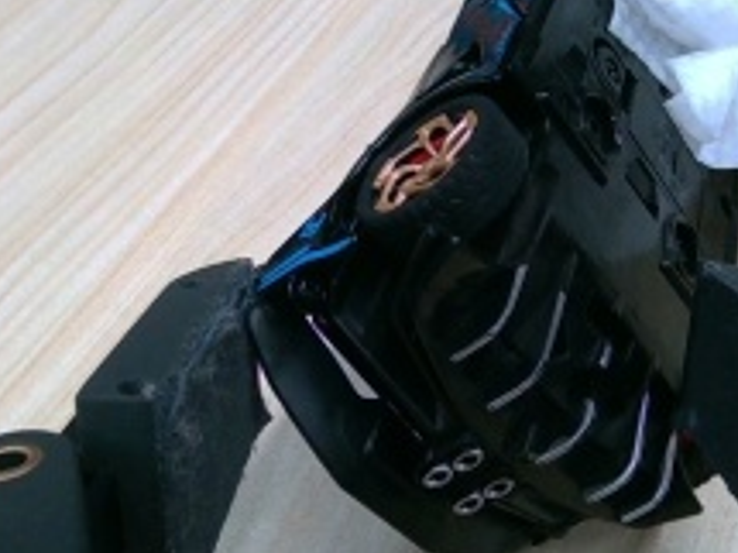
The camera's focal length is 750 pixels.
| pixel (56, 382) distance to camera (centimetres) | 16.3 |
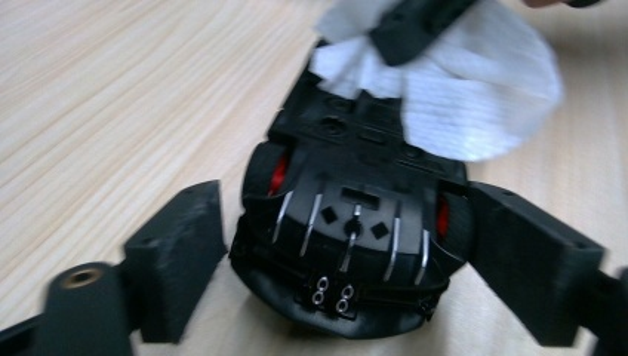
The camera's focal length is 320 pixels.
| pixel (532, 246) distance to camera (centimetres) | 6.7 |
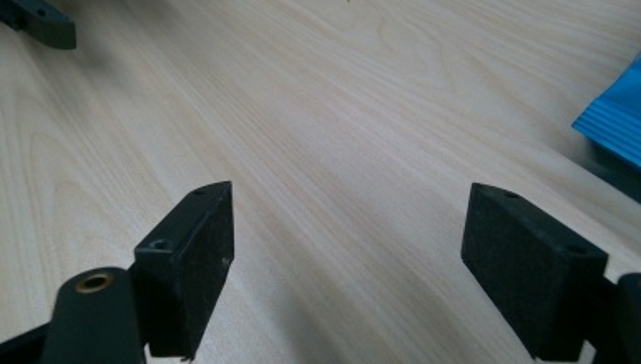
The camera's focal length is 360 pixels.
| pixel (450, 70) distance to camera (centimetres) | 17.4 |
